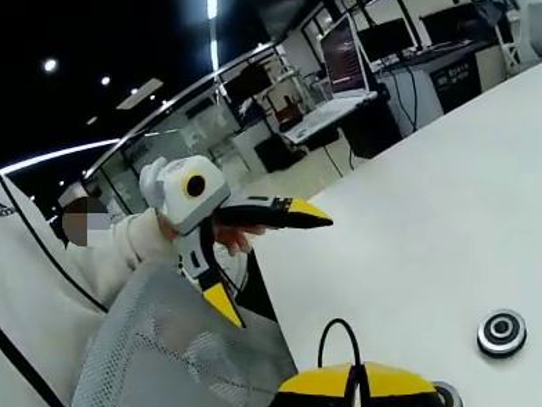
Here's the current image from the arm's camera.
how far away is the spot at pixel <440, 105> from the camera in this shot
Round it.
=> 1.83 metres
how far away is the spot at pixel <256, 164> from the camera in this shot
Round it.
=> 4.19 metres
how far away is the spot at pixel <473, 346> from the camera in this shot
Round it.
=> 0.18 metres
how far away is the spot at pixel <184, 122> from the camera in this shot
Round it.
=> 5.78 metres
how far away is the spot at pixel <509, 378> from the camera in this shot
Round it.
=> 0.14 metres
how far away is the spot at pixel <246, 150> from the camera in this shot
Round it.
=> 4.11 metres
